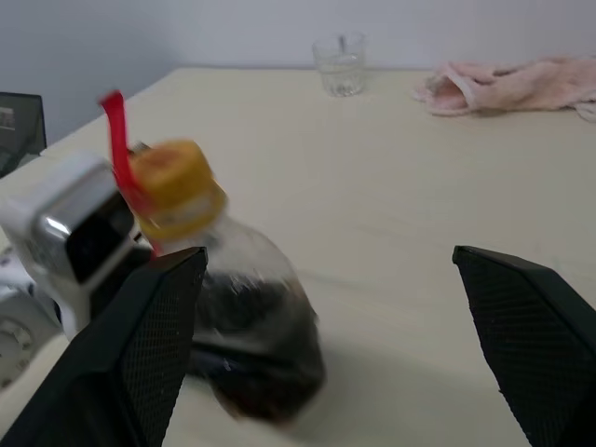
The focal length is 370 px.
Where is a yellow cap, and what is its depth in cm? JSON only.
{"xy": [172, 172], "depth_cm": 12.0}
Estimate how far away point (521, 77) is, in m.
0.487
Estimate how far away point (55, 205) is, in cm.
14.3
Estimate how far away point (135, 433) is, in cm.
6.1
